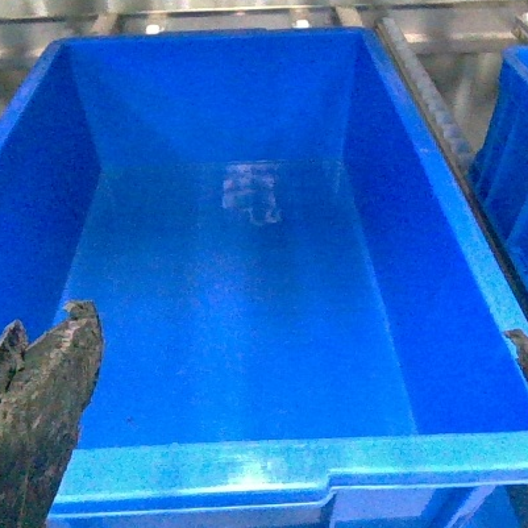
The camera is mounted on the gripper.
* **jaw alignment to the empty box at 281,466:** left by 0.002 m and down by 0.132 m
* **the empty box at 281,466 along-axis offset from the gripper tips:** 0.063 m
